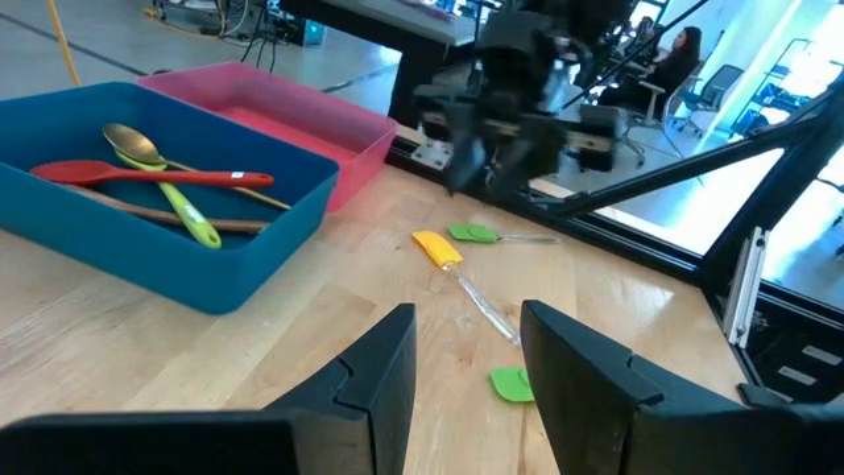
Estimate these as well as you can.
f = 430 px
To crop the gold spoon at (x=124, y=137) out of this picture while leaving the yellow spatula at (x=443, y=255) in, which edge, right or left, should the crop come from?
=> left
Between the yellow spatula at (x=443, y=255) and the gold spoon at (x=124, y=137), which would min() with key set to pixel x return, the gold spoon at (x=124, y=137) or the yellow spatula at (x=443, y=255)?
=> the gold spoon
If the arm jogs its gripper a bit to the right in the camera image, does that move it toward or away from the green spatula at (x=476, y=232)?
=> toward
